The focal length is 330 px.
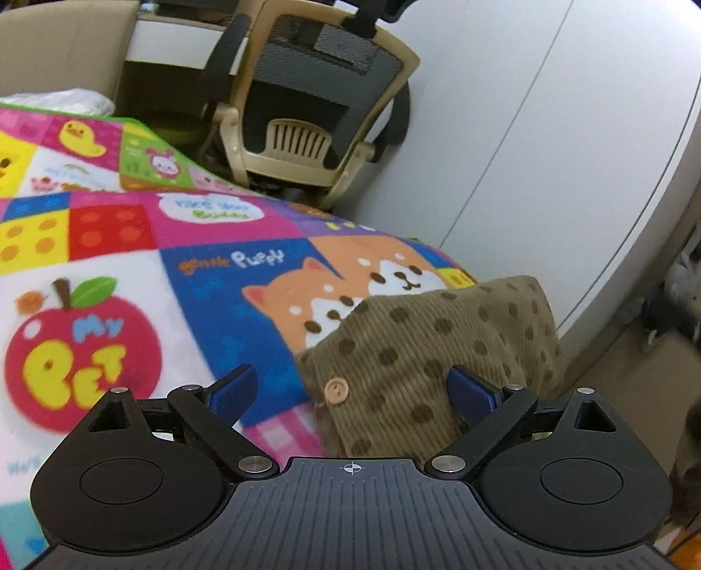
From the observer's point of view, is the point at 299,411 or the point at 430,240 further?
the point at 430,240

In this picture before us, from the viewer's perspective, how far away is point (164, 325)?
22.6 centimetres

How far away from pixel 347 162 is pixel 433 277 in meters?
0.637

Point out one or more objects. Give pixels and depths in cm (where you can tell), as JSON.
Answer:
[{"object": "brown dotted garment", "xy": [420, 350]}, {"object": "patchwork blanket", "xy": [131, 246], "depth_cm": 26.4}]

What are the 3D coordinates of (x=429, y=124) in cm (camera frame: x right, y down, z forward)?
(22.8, -51.8, 90.4)

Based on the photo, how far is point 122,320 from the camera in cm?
20.8

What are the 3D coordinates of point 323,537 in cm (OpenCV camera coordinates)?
(-0.5, 4.0, 4.4)

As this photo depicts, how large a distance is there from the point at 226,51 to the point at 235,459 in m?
0.864

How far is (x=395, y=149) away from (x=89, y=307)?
1.029 meters

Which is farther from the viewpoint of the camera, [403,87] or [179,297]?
[403,87]

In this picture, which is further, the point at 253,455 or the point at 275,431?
the point at 275,431

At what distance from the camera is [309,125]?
869 mm

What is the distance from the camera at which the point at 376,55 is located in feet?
2.381

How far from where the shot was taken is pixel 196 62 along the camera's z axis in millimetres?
841

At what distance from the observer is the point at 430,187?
36.16 inches

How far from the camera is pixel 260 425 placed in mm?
205

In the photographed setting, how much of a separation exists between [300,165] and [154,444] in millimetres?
950

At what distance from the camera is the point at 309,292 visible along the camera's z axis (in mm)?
342
